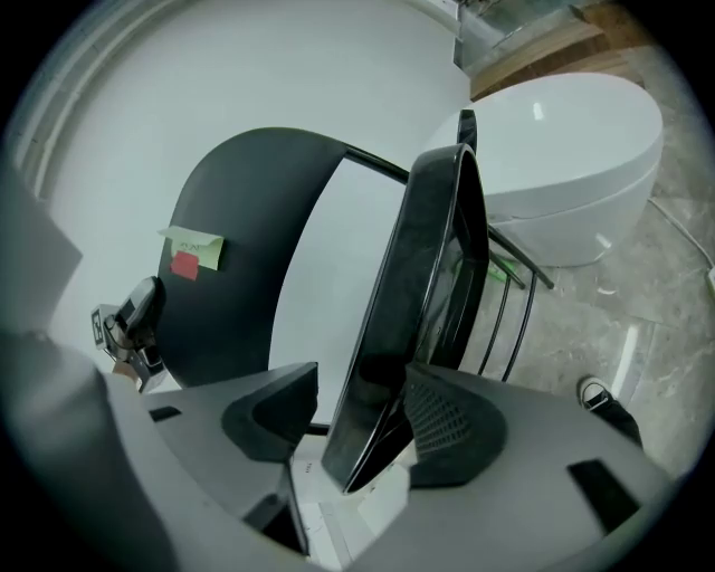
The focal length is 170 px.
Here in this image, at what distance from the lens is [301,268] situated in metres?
0.494

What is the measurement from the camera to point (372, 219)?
56.5cm

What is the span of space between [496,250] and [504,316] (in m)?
0.285

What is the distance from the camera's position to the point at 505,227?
322 mm

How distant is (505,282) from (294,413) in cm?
85.6

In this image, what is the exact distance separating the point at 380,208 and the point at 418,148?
381mm

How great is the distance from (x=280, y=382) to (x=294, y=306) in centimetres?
45.5

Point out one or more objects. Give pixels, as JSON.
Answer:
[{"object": "backrest", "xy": [240, 258]}, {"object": "red note", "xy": [181, 265]}, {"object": "green note", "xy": [192, 240]}]

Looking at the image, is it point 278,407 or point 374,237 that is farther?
point 374,237

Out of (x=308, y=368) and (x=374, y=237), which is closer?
(x=308, y=368)

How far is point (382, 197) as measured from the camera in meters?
0.572

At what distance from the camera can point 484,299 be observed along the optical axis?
0.683 meters

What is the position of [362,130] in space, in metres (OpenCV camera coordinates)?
(0.016, -0.598, 0.532)

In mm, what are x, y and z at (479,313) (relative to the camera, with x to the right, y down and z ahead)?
(569, 146, 688)

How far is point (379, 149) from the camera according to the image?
0.564m

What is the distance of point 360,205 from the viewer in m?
0.548

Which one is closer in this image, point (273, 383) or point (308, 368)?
point (273, 383)

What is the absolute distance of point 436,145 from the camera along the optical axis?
0.425m
